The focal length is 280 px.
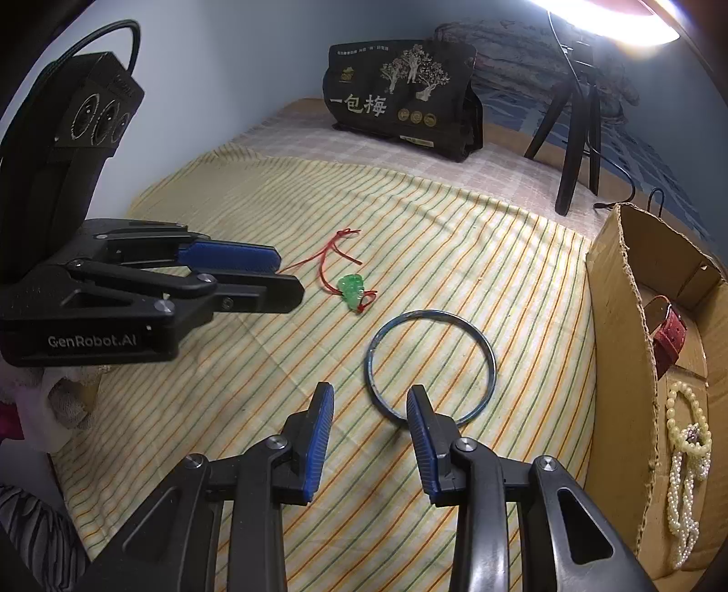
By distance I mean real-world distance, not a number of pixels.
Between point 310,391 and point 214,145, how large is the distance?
515mm

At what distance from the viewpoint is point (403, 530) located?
10.2 cm

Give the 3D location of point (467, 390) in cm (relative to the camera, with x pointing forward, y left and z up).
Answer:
(13.7, -5.3, -3.9)

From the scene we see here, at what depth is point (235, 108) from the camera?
38.6 cm

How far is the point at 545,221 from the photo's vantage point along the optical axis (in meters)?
0.198

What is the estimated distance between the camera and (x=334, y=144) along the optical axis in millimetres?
325

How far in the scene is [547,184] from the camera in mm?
251

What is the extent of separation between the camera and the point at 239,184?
0.288m

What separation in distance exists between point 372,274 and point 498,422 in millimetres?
122

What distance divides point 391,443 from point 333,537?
5.7 cm

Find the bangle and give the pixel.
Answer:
(430,366)

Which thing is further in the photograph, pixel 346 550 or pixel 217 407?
pixel 217 407

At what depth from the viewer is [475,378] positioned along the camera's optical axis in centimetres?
14.0

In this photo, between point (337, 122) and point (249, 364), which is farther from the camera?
point (337, 122)

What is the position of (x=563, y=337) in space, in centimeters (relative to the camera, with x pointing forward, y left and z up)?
(14.6, -12.5, -1.3)

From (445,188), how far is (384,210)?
2.57 inches

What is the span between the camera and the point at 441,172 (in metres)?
0.263

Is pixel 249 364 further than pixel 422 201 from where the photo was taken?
No
